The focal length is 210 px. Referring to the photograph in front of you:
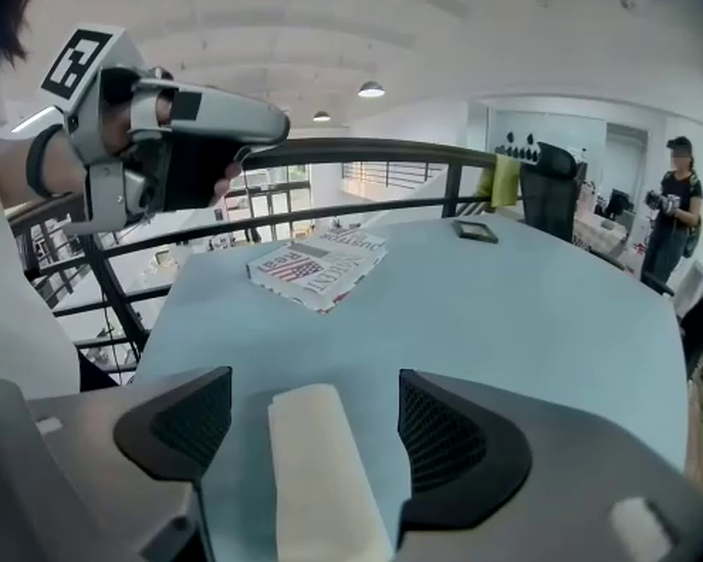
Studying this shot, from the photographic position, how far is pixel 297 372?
21.1 centimetres

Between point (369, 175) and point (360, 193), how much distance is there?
2.340 ft

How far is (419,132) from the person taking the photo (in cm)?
408.0

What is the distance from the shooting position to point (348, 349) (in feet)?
0.801

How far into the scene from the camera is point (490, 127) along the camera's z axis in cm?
367.5

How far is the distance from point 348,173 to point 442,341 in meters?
6.707

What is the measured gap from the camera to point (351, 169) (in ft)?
19.563

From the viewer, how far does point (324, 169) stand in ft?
19.095

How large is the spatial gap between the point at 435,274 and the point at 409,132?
5.273 metres

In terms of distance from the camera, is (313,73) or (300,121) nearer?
(313,73)

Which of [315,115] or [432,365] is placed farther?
[315,115]

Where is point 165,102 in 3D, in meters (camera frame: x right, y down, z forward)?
(-0.108, -0.109, 0.074)

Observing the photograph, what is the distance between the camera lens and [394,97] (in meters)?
4.124

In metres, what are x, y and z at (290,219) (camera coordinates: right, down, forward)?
(-0.187, -0.194, 0.629)

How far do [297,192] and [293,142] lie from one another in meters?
5.895

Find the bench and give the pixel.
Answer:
(540, 325)

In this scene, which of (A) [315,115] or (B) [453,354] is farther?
(A) [315,115]

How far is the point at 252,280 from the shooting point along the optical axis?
0.350m
